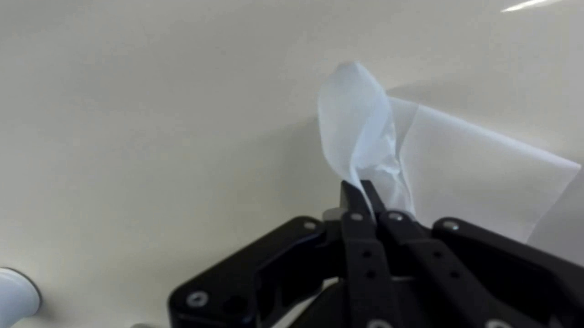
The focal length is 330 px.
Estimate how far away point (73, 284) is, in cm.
26.5
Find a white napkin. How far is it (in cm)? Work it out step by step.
Position in the image: (447, 169)
Opposite edges: (318, 110), (544, 214)
Size in the image = √((544 − 318)² + (214 − 110)²) = 249 px
Physical size ≈ 14.1 cm
Distance = focal length × physical size ÷ size in the image = 330 × 14.1 ÷ 249 = 18.7 cm
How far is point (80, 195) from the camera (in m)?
0.232
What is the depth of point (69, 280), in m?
0.265
